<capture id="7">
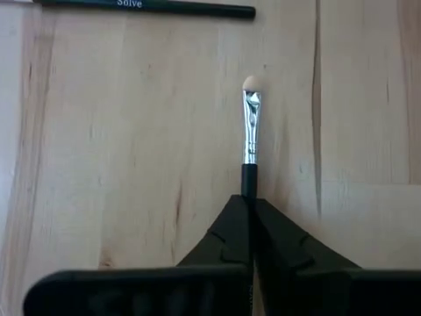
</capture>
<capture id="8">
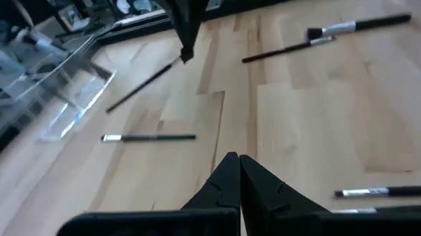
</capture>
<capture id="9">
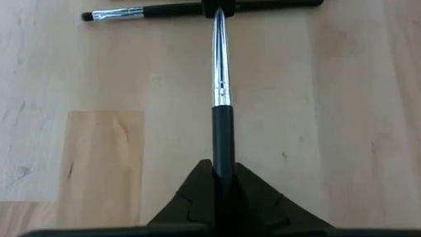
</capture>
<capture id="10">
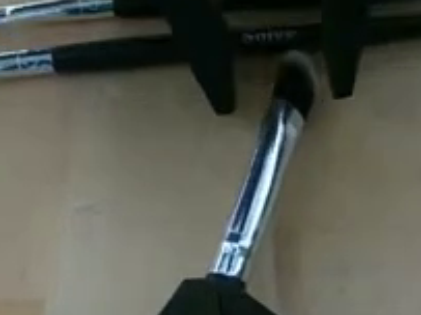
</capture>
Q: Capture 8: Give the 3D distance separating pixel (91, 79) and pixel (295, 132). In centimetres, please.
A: Looks like 35.9 centimeters.
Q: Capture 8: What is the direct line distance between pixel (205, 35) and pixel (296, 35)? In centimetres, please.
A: About 18.6 centimeters apart.
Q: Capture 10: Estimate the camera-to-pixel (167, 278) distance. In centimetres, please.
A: That's 12.7 centimeters.
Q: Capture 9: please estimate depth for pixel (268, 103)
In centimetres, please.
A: I'd estimate 14.3 centimeters.
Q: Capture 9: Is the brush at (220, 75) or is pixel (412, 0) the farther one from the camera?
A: Pixel (412, 0) is deeper.
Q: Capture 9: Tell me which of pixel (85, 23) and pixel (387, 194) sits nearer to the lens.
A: The closer one is pixel (387, 194).
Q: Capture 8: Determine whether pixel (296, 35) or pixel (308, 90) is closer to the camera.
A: Pixel (308, 90) is in front.
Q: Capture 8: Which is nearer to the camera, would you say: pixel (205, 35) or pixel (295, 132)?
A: Pixel (295, 132), by the look of it.
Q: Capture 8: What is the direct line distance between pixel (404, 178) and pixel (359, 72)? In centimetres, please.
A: Close to 14.4 centimeters.
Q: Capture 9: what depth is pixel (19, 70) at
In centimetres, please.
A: Roughly 14.9 centimeters.
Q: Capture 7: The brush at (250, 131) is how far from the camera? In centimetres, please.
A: It's roughly 11.4 centimeters from the lens.
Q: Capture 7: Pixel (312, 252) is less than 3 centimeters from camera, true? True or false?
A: False
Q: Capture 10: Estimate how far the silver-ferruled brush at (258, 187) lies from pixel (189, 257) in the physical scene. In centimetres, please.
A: I'd say 1.9 centimeters.
